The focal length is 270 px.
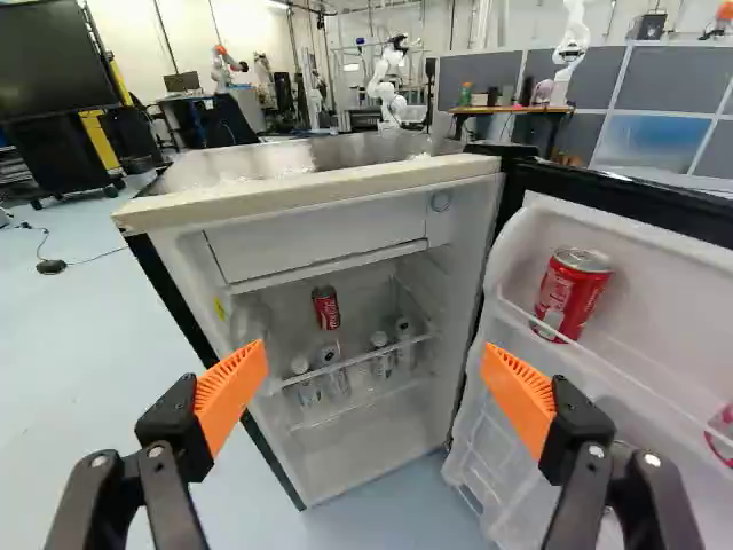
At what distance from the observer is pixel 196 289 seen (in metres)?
0.318

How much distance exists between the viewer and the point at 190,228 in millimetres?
275

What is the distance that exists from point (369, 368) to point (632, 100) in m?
3.607

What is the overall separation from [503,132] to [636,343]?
342.3 cm

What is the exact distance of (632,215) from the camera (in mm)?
258

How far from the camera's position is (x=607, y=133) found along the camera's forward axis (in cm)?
270.1

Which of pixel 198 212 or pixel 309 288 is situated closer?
pixel 198 212

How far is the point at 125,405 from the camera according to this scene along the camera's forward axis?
98.8 centimetres

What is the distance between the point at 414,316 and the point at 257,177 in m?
0.545

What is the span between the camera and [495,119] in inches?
117.40

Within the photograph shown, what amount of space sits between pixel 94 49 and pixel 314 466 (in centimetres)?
412.6

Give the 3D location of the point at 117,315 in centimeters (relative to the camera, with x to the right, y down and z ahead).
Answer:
(-137.7, 15.6, 143.3)

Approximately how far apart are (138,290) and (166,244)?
1821mm

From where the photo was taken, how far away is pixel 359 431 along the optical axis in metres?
0.828

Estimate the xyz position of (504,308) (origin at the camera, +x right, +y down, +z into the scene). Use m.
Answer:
(0.169, 0.030, 0.363)

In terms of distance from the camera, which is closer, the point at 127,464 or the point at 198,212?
the point at 127,464

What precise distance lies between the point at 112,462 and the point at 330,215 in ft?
1.134

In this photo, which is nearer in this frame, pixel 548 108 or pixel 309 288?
pixel 309 288

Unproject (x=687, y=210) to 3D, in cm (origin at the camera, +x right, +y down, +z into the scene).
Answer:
(26.4, -6.4, 22.3)

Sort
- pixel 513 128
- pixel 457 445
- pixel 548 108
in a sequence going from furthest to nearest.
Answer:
pixel 513 128 > pixel 548 108 > pixel 457 445

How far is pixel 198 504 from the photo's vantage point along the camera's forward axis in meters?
0.724

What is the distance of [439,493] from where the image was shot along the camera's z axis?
0.726 m

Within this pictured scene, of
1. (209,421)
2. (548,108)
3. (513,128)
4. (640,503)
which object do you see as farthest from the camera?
(513,128)
